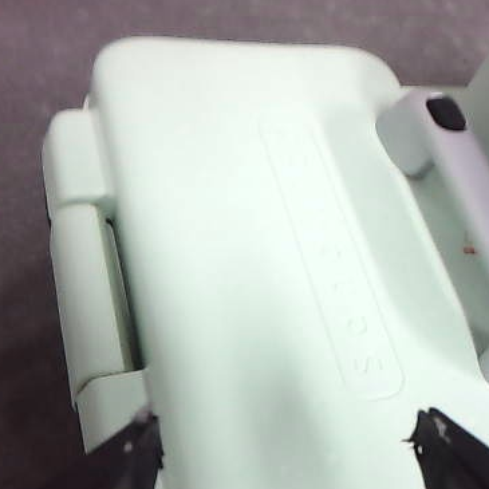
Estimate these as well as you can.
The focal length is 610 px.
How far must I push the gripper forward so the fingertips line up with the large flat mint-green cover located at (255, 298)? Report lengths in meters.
0.111 m

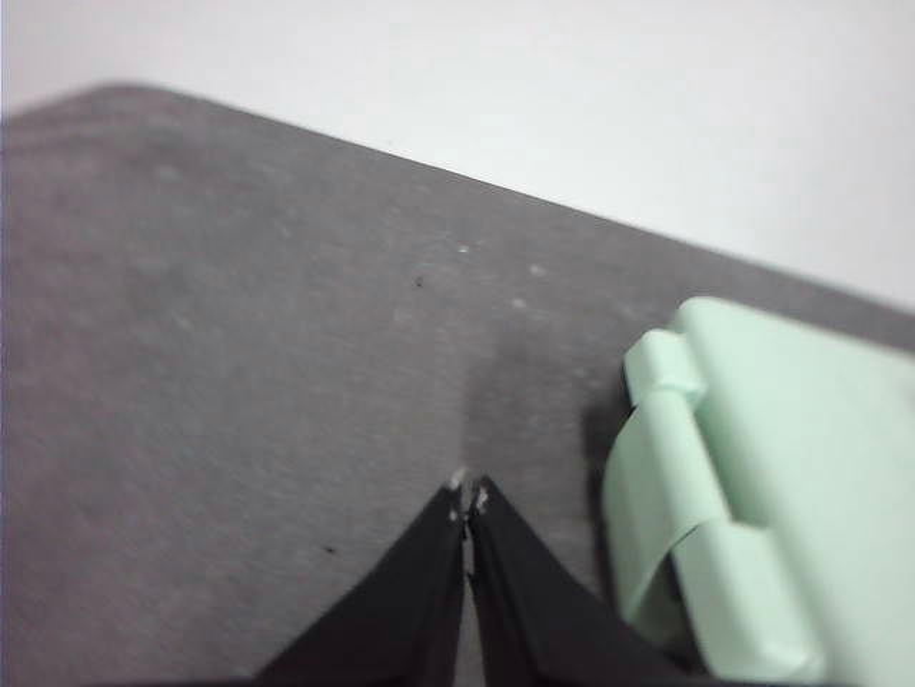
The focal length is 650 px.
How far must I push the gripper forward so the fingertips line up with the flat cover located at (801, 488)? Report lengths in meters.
0.077 m

